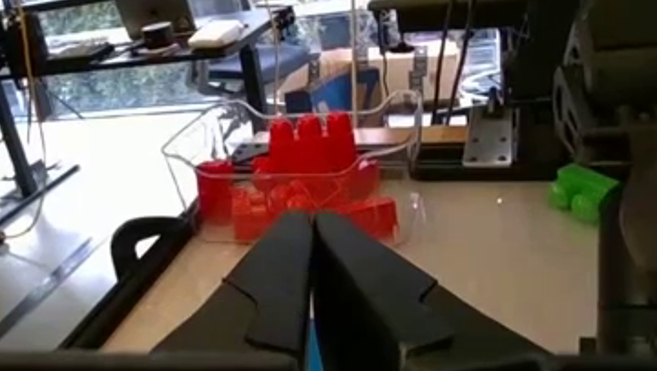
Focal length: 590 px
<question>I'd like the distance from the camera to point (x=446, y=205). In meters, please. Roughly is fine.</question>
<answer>0.64 meters</answer>
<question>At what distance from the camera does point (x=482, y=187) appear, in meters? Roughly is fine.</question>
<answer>0.66 meters</answer>
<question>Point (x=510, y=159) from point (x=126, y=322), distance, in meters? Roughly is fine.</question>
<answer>0.43 meters</answer>
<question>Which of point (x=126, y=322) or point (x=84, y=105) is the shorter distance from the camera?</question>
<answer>Point (x=126, y=322)</answer>
